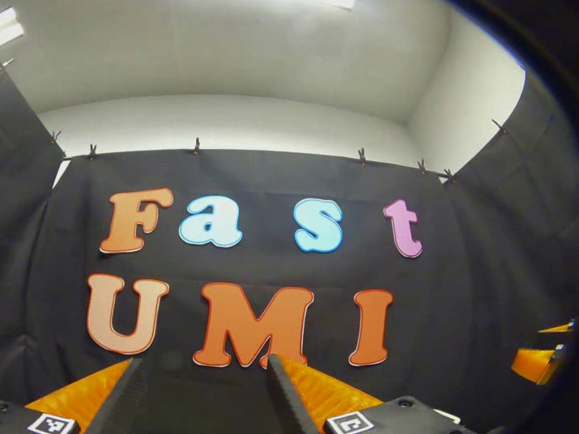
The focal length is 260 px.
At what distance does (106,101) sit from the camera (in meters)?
1.918

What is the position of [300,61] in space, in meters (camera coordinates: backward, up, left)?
(-1.867, 1.528, -0.250)

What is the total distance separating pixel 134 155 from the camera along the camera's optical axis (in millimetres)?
987

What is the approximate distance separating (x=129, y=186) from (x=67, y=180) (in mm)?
313

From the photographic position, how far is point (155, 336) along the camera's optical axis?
0.589m

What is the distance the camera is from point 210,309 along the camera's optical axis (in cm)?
66.1

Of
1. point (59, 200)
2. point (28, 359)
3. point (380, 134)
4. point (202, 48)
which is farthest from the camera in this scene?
point (380, 134)

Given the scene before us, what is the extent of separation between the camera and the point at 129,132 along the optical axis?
1702 millimetres

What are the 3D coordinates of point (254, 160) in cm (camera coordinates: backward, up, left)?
(-105.2, 26.9, 13.5)

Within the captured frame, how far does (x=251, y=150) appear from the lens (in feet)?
3.587

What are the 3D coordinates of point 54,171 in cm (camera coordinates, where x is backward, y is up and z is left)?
(-78.1, 28.4, 102.3)

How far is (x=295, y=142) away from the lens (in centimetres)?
191.9

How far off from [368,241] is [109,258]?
2.913ft

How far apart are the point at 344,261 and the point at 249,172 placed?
525 mm

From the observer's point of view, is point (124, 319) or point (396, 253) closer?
point (124, 319)

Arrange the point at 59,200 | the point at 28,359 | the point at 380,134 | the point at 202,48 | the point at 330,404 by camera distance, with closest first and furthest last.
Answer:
the point at 330,404 < the point at 28,359 < the point at 59,200 < the point at 202,48 < the point at 380,134

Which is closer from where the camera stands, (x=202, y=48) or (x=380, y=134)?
(x=202, y=48)

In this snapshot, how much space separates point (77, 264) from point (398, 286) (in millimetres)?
1106

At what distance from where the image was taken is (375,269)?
809 millimetres

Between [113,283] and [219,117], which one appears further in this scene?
[219,117]

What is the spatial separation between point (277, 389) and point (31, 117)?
1267 millimetres

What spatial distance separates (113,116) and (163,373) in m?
2.393

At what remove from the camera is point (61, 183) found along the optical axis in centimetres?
76.2
